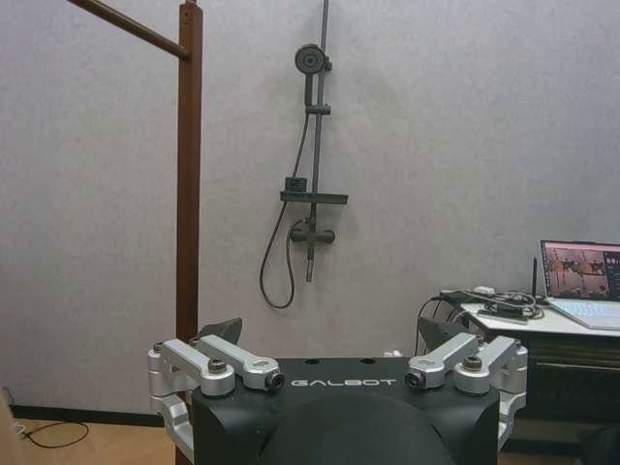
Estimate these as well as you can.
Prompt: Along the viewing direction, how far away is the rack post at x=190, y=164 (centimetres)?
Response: ~84.0cm

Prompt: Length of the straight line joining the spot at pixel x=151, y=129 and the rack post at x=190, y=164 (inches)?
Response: ~37.1in

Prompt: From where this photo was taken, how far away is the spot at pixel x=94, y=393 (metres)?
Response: ~1.751m

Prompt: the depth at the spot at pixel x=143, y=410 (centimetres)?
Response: ~171.6cm

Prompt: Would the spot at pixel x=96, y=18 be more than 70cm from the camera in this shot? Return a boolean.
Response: true

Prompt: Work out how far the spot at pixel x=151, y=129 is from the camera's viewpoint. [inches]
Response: ~64.1in

